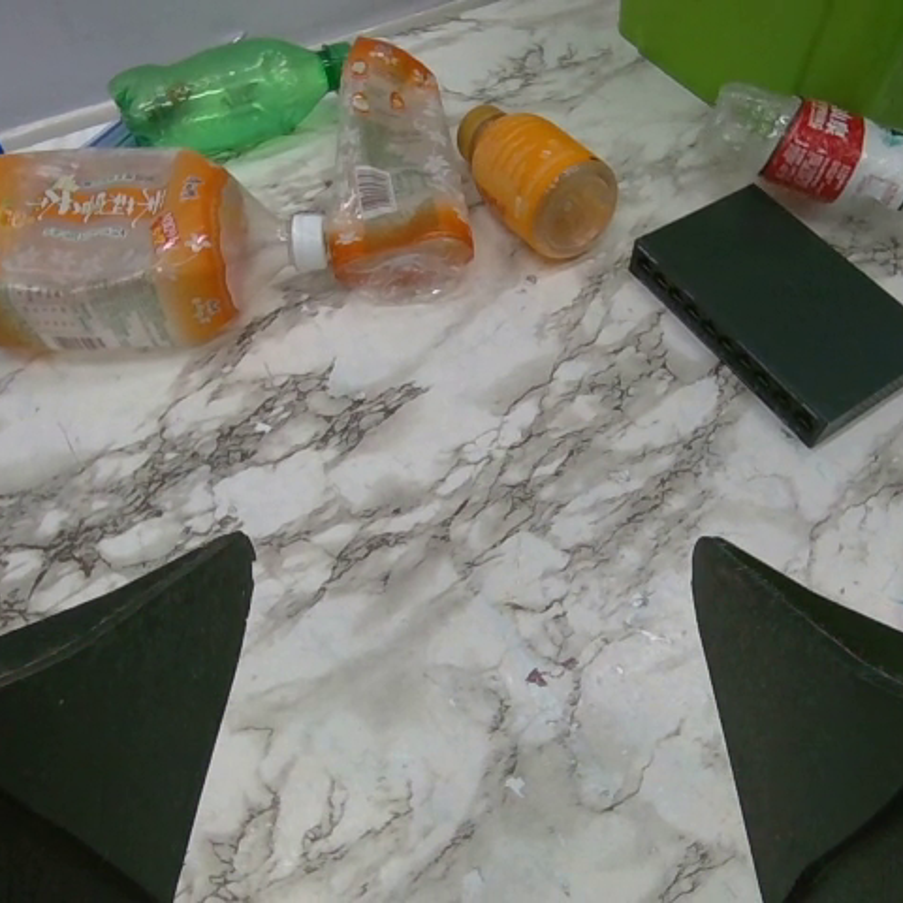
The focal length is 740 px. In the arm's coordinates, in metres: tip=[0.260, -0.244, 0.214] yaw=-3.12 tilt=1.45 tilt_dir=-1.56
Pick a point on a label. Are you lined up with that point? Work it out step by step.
Label: pixel (834, 155)
Going straight down, the gripper lands at: (473, 756)
Error right in the picture ~ 0.209 m
Error up in the picture ~ 0.326 m
Picture right, in the arm's axes = (cos(yaw), sin(yaw)) = (cos(-3.12), sin(-3.12)) = (-1.000, -0.022)
Picture up, in the arm's axes = (-sin(yaw), cos(yaw)) = (0.022, -1.000)
Move = error right * picture right + error up * picture up = 0.209 * (-1.000, -0.022) + 0.326 * (0.022, -1.000) = (-0.202, -0.331) m
Goal = tip + move = (0.260, -0.244) + (-0.202, -0.331) = (0.058, -0.575) m
Distance to move = sqrt((-0.202)**2 + (-0.331)**2) = 0.388 m
Lined up (within 0.02 m)? 0.388 >= 0.02, so no
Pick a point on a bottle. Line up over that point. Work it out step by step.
Bottle: pixel (550, 189)
Going straight down, the gripper lands at: (473, 756)
Error right in the picture ~ 0.037 m
Error up in the picture ~ 0.290 m
Picture right, in the arm's axes = (cos(yaw), sin(yaw)) = (cos(-3.12), sin(-3.12)) = (-1.000, -0.022)
Picture up, in the arm's axes = (-sin(yaw), cos(yaw)) = (0.022, -1.000)
Move = error right * picture right + error up * picture up = 0.037 * (-1.000, -0.022) + 0.290 * (0.022, -1.000) = (-0.031, -0.291) m
Goal = tip + move = (0.260, -0.244) + (-0.031, -0.291) = (0.229, -0.535) m
Distance to move = sqrt((-0.031)**2 + (-0.291)**2) = 0.293 m
Lined up before the move (within 0.02 m)? 0.293 >= 0.02, so no
